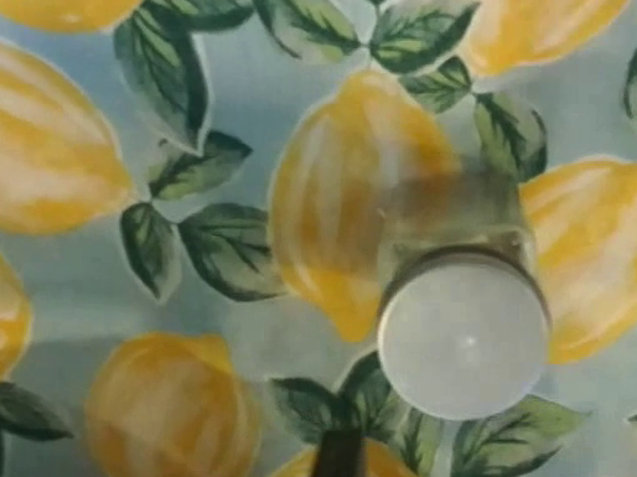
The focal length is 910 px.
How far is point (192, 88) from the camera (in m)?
0.30
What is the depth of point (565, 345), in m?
0.34
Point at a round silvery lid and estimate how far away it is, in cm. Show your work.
Pixel: (465, 319)
Opposite edges: (378, 335), (549, 335)
Apparent size = 549 - 378 = 171 px
True size ≈ 4.2 cm
Depth = focal length * true size / apparent size = 910 * 4.2 / 171 = 22.4 cm
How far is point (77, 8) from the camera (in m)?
0.29
